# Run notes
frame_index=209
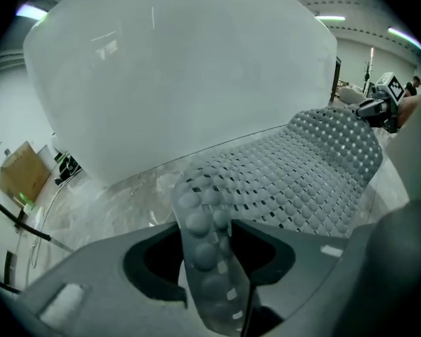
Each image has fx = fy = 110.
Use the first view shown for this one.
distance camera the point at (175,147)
29.9 cm
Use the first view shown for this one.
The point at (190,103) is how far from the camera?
24.1 cm
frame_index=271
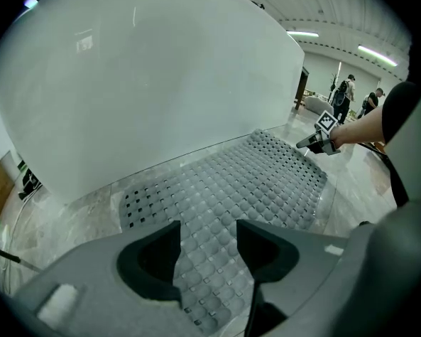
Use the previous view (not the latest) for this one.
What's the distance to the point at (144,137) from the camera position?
24.6 cm
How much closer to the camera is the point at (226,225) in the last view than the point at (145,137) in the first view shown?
4.6 cm
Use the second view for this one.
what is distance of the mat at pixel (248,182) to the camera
28.7 cm
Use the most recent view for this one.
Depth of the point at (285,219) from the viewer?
20.8 cm
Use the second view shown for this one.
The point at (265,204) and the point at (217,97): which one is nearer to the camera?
the point at (265,204)
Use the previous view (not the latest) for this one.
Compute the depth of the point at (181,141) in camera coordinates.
29.5 cm
